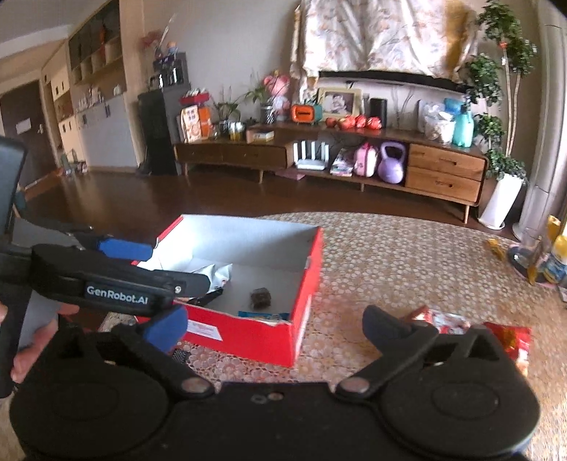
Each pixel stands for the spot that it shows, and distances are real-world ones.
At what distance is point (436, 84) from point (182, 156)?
221.7 cm

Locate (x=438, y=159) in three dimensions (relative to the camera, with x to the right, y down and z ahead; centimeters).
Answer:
(94.5, -44.1, 142.6)

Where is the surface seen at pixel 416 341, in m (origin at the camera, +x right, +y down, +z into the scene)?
(0.043, 0.035, 0.074)

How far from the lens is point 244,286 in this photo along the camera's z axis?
0.49 m

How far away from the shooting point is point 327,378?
0.33 metres

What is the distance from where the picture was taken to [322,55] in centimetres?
163.6

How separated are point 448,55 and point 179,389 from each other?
199.3 centimetres

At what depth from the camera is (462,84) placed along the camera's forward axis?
1.24 metres

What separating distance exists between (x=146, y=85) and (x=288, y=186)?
2055 millimetres

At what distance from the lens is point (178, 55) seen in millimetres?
2124

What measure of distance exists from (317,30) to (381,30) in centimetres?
47.1

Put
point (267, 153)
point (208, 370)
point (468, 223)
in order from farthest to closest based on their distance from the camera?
point (267, 153), point (468, 223), point (208, 370)

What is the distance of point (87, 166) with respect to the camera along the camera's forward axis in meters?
3.49

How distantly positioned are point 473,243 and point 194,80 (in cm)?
268.1

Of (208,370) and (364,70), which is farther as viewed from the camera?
(364,70)

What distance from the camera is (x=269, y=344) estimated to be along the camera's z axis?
0.32 metres

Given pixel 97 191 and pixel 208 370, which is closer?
pixel 208 370

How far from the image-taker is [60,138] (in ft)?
12.22

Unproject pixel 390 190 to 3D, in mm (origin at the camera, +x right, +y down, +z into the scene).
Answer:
(814, -309, 1934)

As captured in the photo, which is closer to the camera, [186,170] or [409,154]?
[409,154]

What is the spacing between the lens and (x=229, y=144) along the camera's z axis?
2.09 meters

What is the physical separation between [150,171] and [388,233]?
2.79 m

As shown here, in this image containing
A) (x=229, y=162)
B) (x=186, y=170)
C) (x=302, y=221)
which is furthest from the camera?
(x=186, y=170)
